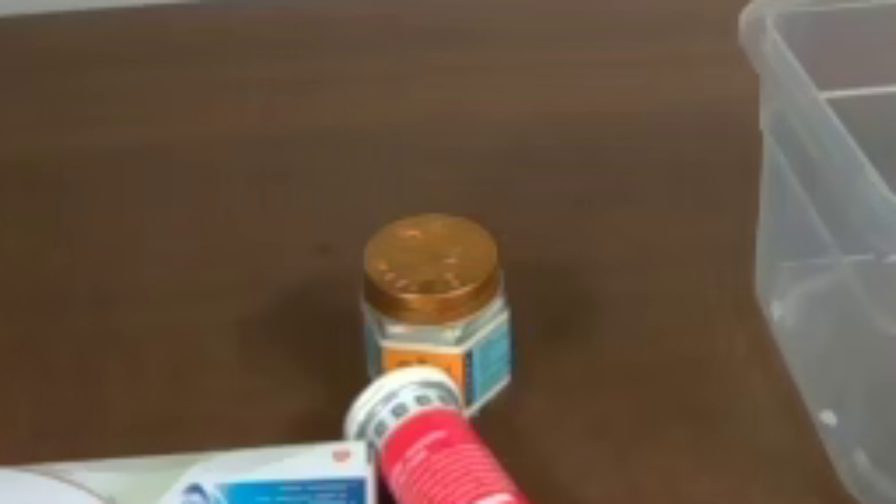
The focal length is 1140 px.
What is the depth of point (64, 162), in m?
0.487
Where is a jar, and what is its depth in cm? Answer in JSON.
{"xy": [435, 309], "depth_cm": 31.7}
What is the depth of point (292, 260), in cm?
41.6
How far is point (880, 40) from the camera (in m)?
0.345
